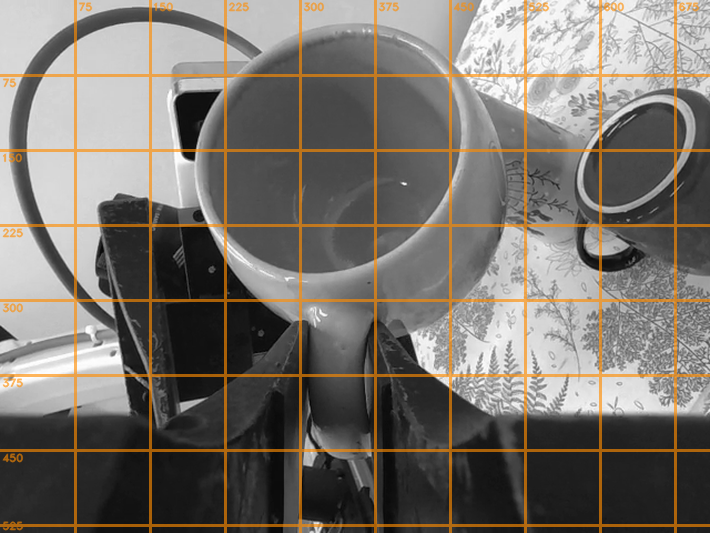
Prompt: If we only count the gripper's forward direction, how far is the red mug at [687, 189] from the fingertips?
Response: To be level with the red mug at [687, 189], the gripper must still advance 10.1 centimeters.

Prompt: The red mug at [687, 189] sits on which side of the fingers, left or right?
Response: The side of the gripper that the red mug at [687, 189] is on is the right.

